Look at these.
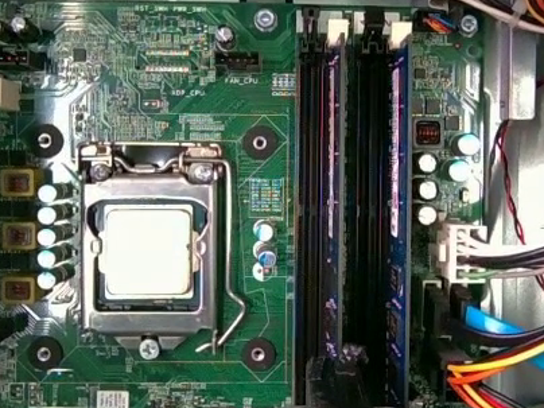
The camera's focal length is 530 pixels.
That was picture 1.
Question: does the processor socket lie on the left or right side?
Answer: left

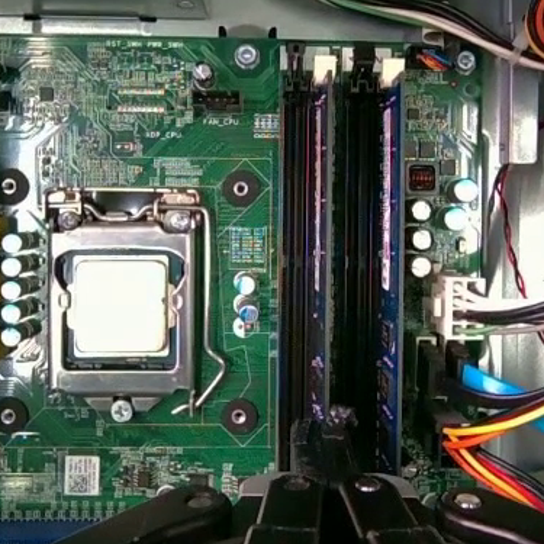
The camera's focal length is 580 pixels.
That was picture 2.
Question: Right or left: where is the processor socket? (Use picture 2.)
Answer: left

